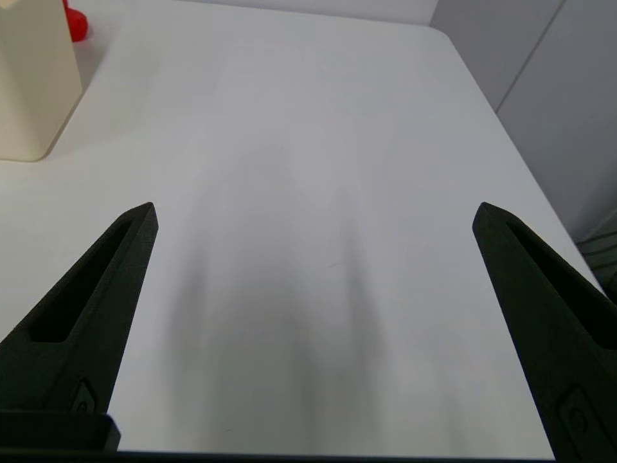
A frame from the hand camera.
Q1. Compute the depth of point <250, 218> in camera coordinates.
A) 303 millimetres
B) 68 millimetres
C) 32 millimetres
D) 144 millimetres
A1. A)

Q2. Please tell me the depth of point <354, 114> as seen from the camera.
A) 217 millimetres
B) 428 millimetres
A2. B)

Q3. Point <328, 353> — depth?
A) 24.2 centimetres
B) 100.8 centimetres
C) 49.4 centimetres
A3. A)

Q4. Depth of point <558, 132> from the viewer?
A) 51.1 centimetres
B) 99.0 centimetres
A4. B)

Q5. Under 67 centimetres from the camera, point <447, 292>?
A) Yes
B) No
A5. A)

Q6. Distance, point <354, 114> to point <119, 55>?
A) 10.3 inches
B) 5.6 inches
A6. A)

